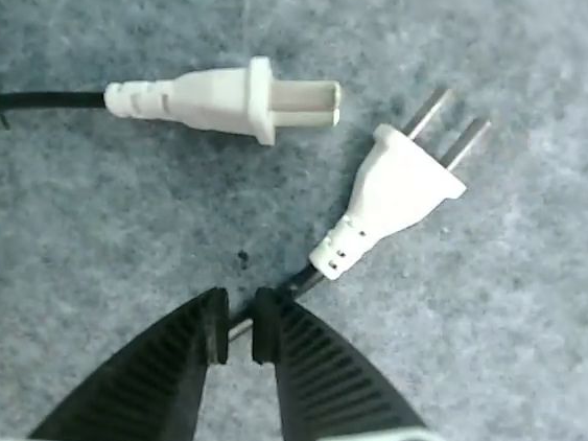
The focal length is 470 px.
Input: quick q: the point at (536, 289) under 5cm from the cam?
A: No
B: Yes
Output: A
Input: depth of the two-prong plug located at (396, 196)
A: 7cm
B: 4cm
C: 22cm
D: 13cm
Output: D
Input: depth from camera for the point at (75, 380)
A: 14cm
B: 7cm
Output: A
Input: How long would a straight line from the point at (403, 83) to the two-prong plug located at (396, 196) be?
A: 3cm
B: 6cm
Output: A
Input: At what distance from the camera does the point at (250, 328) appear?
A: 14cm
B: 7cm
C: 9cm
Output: A
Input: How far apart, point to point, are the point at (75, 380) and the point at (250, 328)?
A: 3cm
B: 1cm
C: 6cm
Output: C
